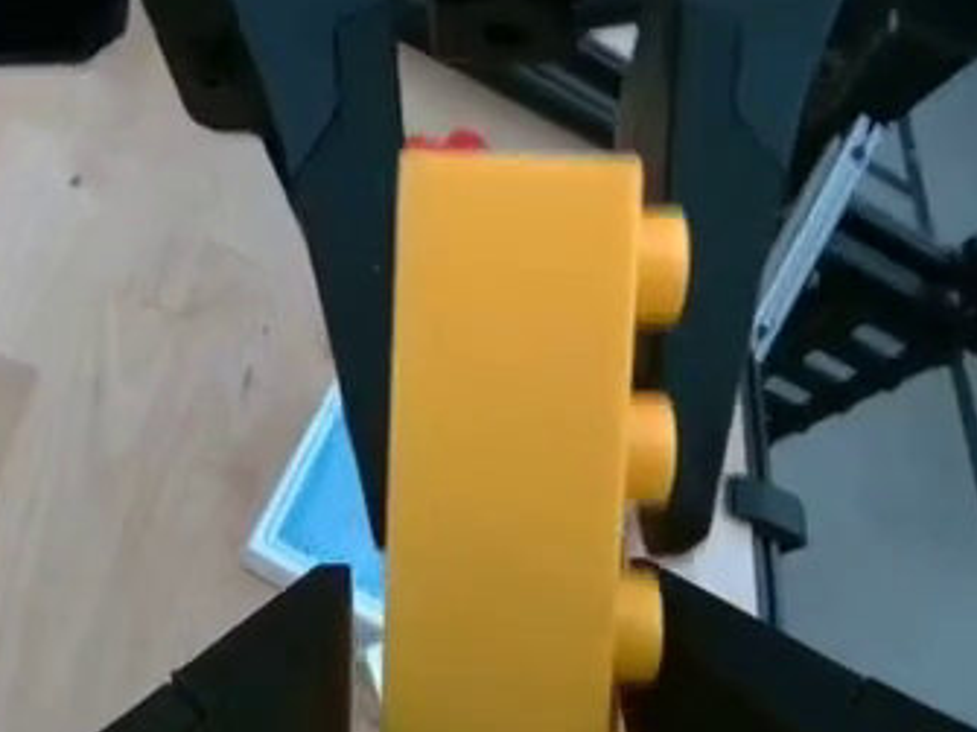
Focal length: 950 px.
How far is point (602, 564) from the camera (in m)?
0.077
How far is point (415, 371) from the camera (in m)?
0.076
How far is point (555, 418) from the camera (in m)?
0.076
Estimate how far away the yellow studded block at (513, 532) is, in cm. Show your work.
Actual size ≈ 1.9 cm
Edges: (388, 527), (618, 537)
Apparent size = √((618 − 388)² + (537 − 527)²) = 230 px
Depth = focal length × actual size / apparent size = 950 × 1.9 / 230 = 7.8 cm
